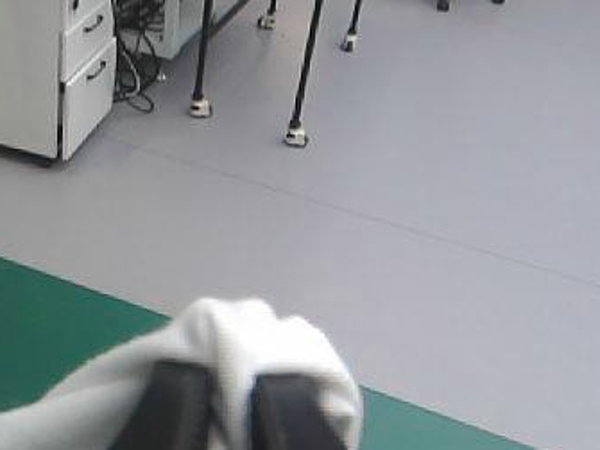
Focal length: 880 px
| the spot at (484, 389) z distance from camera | 1.9 meters. |
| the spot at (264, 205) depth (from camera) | 2.4 meters. |
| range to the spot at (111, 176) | 2.4 meters. |
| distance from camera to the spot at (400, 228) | 2.4 meters. |
